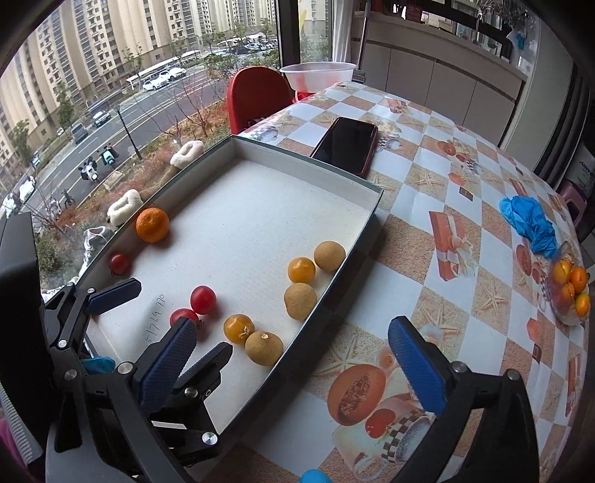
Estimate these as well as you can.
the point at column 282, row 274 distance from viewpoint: 20.1 cm
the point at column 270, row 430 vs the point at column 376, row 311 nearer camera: The point at column 270, row 430
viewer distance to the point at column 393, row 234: 22.4 cm
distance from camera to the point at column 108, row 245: 18.7 cm
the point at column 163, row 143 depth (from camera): 178.0 cm
